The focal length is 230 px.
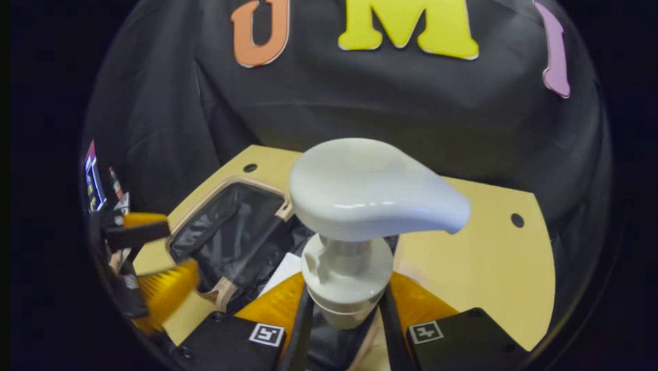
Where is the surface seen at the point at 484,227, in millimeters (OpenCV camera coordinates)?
(333, 102, 402)

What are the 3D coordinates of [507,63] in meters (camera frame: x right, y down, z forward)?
(0.419, -0.337, 0.342)

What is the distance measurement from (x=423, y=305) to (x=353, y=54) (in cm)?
59.8

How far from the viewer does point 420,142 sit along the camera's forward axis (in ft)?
1.98

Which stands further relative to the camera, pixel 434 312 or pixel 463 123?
pixel 463 123

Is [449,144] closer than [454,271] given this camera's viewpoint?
No

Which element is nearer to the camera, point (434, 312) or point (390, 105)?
point (434, 312)

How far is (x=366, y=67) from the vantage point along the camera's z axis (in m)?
0.51

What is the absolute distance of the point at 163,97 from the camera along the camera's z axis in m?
0.55

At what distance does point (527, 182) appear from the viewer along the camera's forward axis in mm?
520

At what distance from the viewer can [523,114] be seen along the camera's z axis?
40.6 cm

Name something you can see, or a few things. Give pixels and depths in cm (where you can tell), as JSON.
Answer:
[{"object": "suitcase", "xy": [234, 181]}, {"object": "tabletop", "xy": [517, 220], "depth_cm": 39.4}, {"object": "pump bottle", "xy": [372, 188]}, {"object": "tube", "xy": [285, 268]}]

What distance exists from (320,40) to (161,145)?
0.64 meters

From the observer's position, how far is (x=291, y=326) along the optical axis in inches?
3.21

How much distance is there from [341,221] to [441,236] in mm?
429

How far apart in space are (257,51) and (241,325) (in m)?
0.69

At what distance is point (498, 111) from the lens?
17.27 inches

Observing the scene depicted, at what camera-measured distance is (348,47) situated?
47.3 centimetres
